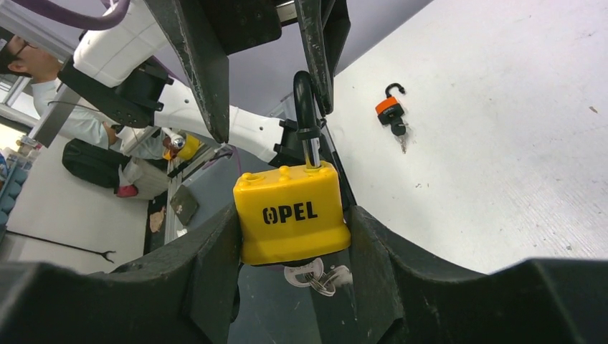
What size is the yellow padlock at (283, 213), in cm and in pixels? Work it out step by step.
Real size ≈ 4.2 cm
Edge pixels: (240, 219), (341, 207)
Size in the image = sqrt((341 - 240)^2 + (219 - 207)^2) = 102 px
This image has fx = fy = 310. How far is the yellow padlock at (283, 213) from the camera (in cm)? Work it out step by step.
Depth = focal length * real size / size in the image = 310 * 4.2 / 102 = 12.8 cm
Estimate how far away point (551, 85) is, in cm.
44.0
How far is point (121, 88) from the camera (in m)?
0.415
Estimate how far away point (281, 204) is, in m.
0.126
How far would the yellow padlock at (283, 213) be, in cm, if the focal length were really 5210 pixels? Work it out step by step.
Depth = focal length * real size / size in the image = 5210 * 4.2 / 102 = 214.5 cm
